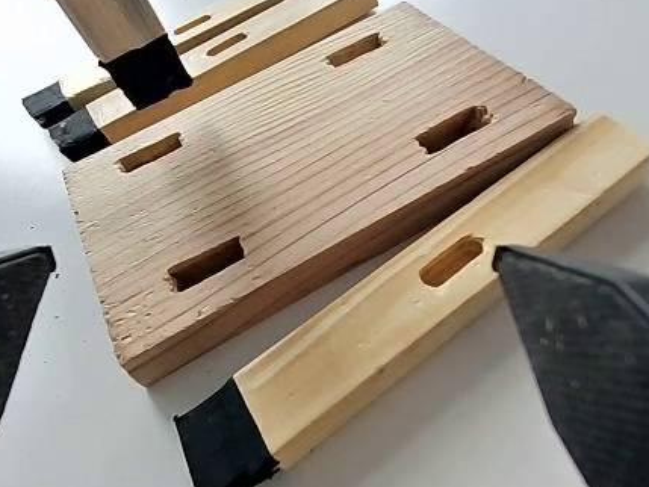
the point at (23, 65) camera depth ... 14 in.
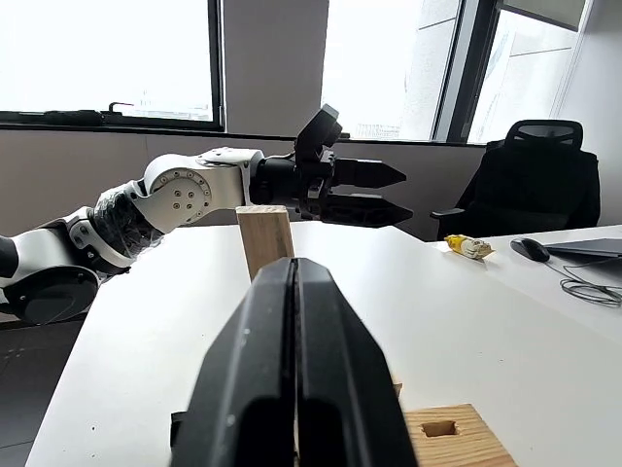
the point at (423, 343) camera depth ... 16 in.
